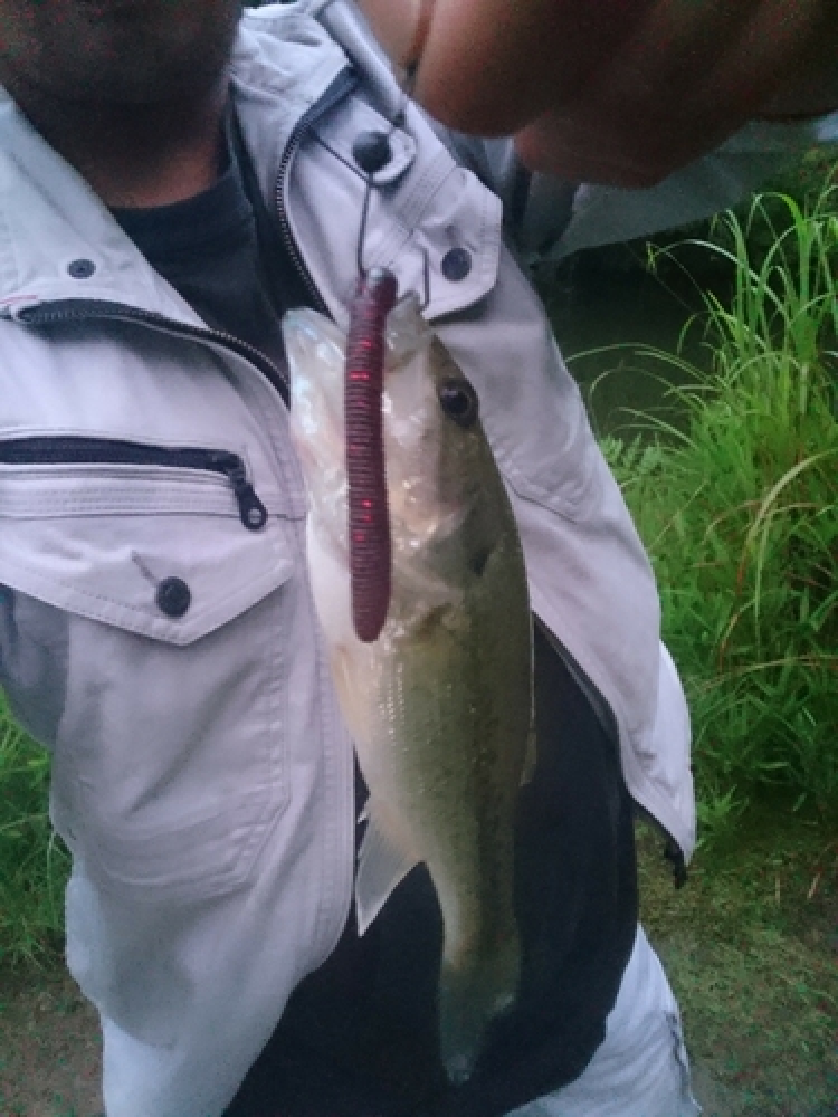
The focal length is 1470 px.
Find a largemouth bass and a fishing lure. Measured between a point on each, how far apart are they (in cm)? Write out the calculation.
Largemouth bass: pixel (425, 653), depth ≈ 50.4 cm
Fishing lure: pixel (372, 394), depth ≈ 45.2 cm
Gap in the image plane ≈ 8.5 cm
Depth gap = 50.4 − 45.2 = 5.2 cm
Straight-line distance = √(gap in the image plane² + depth gap²) = √(8.5² + 5.2²) = 10.0 cm
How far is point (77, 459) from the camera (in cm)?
54.4
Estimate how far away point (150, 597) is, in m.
0.555
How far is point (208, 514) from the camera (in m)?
0.572
